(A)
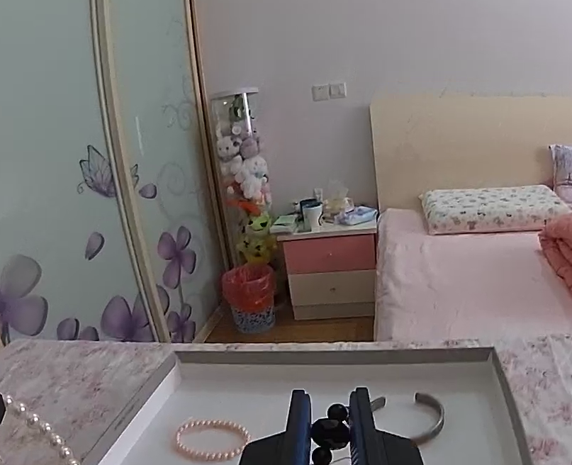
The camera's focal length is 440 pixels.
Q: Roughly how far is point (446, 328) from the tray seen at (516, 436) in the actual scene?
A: Approximately 32.8 in.
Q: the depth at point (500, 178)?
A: That's 79.3 in.
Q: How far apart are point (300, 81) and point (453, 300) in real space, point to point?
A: They're about 58.1 in apart.
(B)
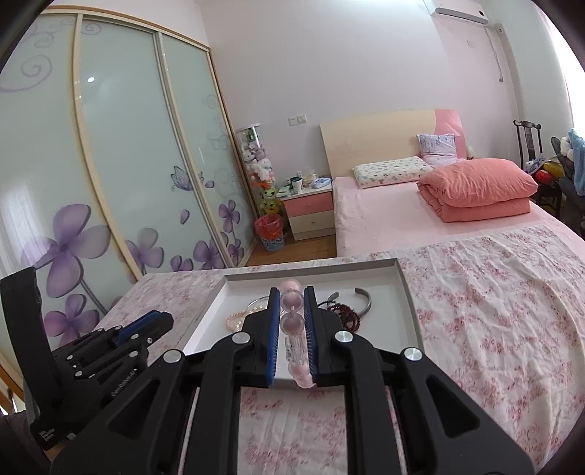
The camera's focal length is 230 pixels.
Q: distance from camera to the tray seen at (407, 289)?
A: Depth: 10.7 in.
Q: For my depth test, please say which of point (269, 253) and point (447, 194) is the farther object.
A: Point (269, 253), I'd say.
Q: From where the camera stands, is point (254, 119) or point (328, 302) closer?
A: Going with point (328, 302).
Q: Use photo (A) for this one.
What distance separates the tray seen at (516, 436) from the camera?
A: It's 10.0 in away.
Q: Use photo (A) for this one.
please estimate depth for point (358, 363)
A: Maybe 15.5 in.
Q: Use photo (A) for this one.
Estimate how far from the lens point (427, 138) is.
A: Estimated at 81.4 in.
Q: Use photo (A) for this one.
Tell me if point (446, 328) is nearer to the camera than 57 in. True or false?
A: True
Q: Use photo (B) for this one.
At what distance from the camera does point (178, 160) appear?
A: Estimated at 52.9 in.
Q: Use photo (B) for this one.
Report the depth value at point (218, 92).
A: Roughly 74.0 in from the viewpoint.
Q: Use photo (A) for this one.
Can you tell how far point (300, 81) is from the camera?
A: Maybe 86.7 in.
